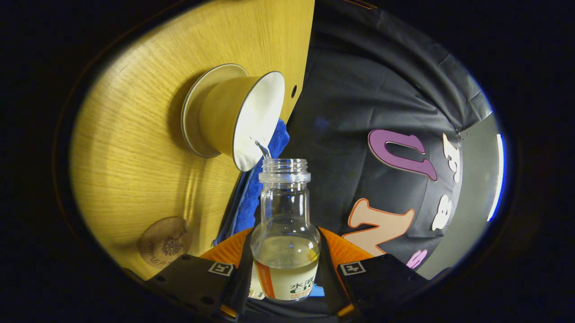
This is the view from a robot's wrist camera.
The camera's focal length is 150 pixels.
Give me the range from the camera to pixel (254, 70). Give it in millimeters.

Somewhere near 179 millimeters.

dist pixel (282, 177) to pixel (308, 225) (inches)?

They're about 2 inches apart.

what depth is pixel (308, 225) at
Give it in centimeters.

10 centimeters, roughly.

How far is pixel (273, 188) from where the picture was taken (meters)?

Maybe 0.10 meters.

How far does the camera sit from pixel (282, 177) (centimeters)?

Estimated at 10 centimeters.

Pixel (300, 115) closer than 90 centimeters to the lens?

yes

